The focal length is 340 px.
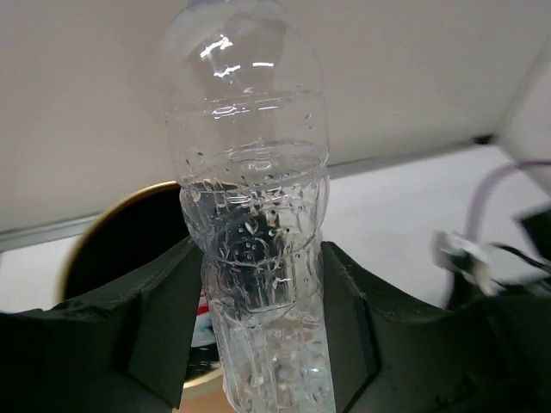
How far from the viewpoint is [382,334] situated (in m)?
0.064

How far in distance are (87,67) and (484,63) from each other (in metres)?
0.726

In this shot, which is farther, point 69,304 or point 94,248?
point 94,248

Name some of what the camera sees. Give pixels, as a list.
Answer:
- clear plastic bottle [250,171]

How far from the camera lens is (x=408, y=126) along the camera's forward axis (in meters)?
0.756

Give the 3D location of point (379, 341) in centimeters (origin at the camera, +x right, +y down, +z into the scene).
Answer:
(2.0, 2.6, 6.6)

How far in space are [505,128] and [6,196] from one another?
1.095 metres

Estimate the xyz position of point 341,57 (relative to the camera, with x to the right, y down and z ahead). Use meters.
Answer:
(0.115, -0.266, 0.587)

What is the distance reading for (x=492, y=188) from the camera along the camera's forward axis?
72.4 centimetres

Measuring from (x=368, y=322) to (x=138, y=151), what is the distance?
25.00 inches

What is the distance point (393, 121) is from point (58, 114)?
2.090 feet

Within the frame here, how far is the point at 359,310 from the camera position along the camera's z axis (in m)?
0.081

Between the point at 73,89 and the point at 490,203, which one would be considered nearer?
the point at 73,89

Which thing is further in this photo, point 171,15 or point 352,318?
point 171,15

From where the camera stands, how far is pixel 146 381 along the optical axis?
0.277ft

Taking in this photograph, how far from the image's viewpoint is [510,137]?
2.634 ft

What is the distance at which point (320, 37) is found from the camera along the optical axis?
1.809 ft

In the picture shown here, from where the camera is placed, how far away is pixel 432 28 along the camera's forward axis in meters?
0.588
